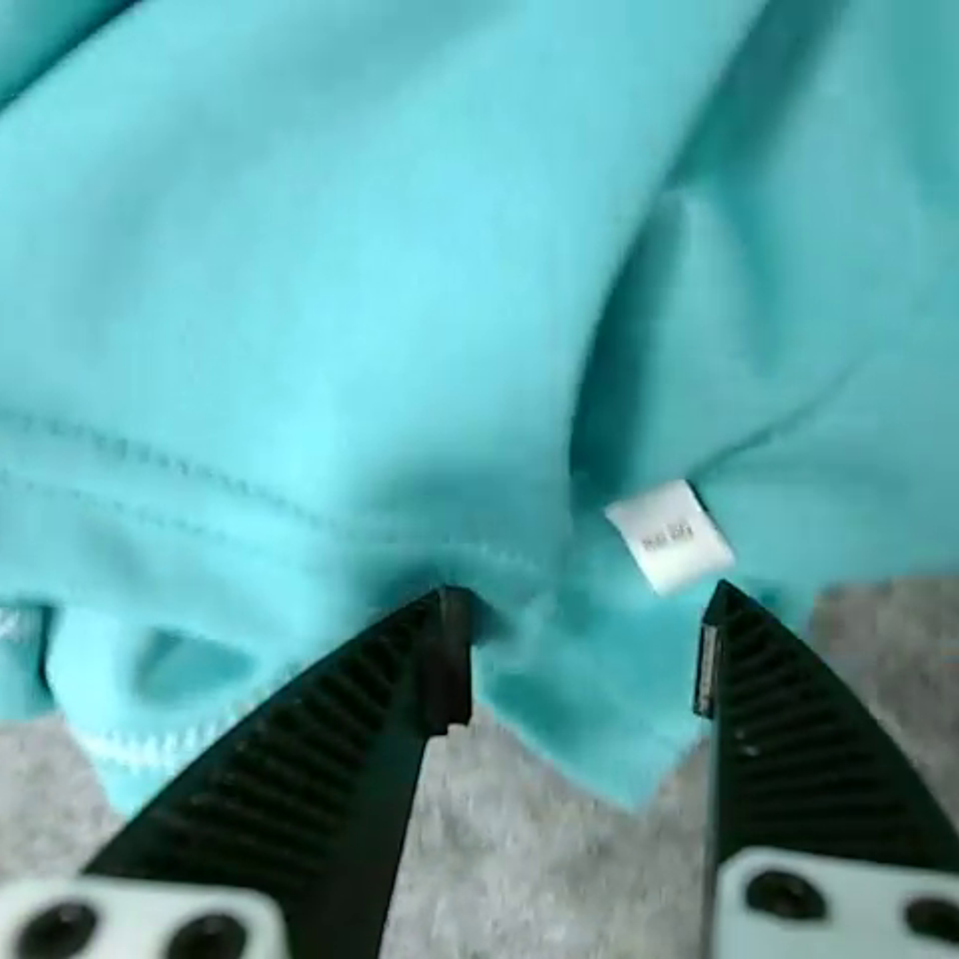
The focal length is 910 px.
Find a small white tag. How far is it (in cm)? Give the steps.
Position in the image: (666, 536)
Edges: (645, 494), (698, 579)
Span in the image = sqrt((698 - 645)^2 + (579 - 494)^2) = 100 px
True span: about 1.5 cm
Depth = focal length * true span / span in the image = 910 * 1.5 / 100 = 13.7 cm
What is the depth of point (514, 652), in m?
0.136
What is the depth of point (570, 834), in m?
0.154
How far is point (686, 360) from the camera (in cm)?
12.6
